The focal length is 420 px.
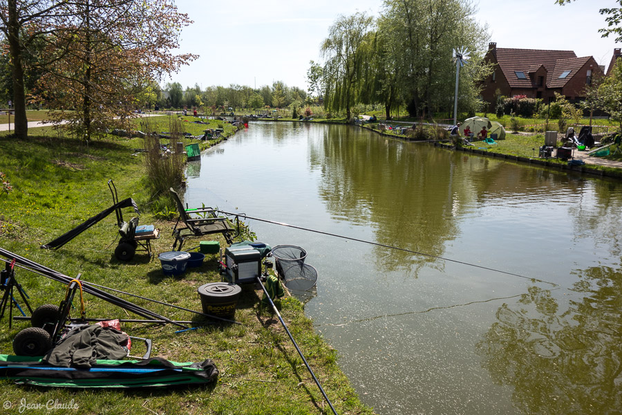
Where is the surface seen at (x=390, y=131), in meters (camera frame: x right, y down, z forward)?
(7.30, -6.92, 38.28)

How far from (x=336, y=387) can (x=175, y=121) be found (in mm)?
12054

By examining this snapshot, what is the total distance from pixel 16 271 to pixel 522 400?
6822 millimetres

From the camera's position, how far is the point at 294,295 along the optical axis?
688 cm

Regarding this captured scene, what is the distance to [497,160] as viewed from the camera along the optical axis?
22969 millimetres

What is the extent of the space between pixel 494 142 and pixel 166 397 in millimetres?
28802

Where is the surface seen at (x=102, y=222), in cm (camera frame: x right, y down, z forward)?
(-462, 33, 928)

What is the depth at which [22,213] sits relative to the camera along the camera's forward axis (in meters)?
8.82

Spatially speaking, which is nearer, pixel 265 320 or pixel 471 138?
pixel 265 320

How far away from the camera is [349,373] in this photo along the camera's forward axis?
4.95 m

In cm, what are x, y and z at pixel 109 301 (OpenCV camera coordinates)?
(-234, 110, 487)

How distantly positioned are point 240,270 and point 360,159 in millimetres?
18420

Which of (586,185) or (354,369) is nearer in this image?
(354,369)

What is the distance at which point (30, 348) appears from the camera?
406cm

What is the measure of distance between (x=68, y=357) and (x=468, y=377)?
436 cm

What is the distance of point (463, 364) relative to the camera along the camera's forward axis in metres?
5.21

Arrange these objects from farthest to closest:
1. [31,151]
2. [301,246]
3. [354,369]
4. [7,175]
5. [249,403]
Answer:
[31,151]
[7,175]
[301,246]
[354,369]
[249,403]

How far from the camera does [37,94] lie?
18672 millimetres

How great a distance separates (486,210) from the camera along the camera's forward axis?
1278cm

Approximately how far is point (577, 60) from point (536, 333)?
166 feet

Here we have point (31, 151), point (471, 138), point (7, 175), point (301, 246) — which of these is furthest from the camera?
point (471, 138)

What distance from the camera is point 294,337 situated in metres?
5.28

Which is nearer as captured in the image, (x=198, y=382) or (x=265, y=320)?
(x=198, y=382)
